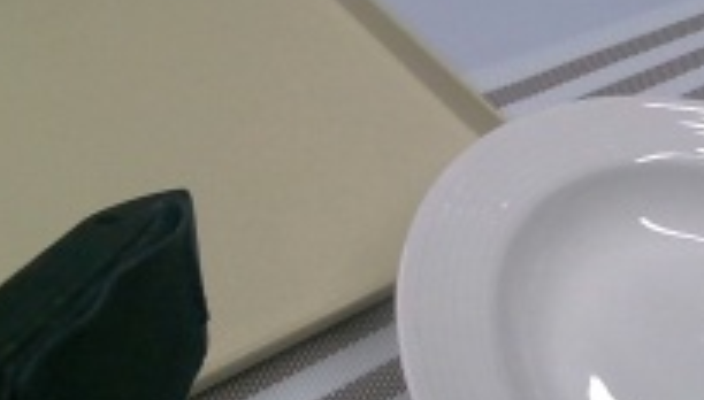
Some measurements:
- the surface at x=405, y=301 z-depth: 213mm.
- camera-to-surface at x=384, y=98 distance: 321mm.
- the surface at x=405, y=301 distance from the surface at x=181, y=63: 172mm.
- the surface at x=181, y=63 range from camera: 333mm.
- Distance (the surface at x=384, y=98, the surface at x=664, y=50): 156mm.
